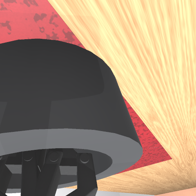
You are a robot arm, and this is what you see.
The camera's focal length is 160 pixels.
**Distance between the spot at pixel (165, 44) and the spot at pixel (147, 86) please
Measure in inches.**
About 1.4 inches.

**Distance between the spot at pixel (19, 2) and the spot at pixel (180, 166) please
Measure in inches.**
About 18.8 inches.

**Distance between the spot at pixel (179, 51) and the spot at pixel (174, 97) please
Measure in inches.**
About 2.1 inches.

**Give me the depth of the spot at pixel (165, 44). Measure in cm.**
About 9.5 centimetres.

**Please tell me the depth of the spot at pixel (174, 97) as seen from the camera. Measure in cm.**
About 14.4 centimetres.

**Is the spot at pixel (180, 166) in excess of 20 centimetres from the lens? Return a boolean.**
True

